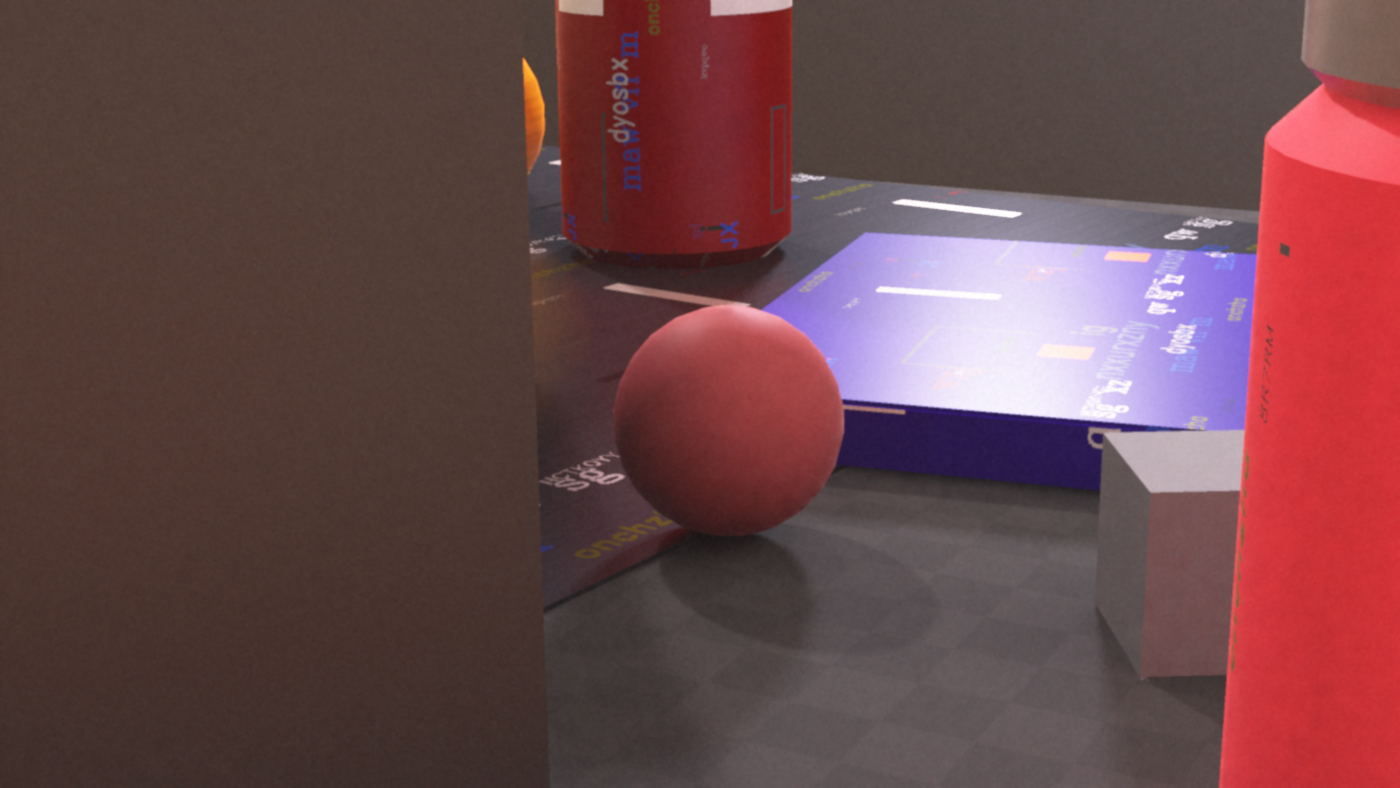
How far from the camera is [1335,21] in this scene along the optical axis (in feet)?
0.523

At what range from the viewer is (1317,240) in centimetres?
15.9

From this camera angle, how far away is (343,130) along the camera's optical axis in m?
0.173

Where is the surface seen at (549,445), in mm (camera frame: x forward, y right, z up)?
(414, -33, -11)

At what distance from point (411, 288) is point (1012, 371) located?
25.4cm

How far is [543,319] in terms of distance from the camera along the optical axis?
0.523 meters

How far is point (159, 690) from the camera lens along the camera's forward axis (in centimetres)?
18.4

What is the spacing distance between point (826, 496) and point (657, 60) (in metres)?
0.216

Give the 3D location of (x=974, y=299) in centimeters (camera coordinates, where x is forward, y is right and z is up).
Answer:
(47.9, 6.9, 2.4)

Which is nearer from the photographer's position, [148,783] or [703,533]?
[148,783]

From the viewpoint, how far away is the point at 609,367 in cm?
47.5

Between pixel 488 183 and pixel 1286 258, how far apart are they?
0.072 meters

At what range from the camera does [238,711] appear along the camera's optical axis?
186 millimetres

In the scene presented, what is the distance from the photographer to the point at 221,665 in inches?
7.26

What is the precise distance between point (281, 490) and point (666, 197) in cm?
39.7

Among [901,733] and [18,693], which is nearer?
[18,693]

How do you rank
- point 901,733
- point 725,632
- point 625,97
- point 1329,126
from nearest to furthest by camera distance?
point 1329,126 < point 901,733 < point 725,632 < point 625,97
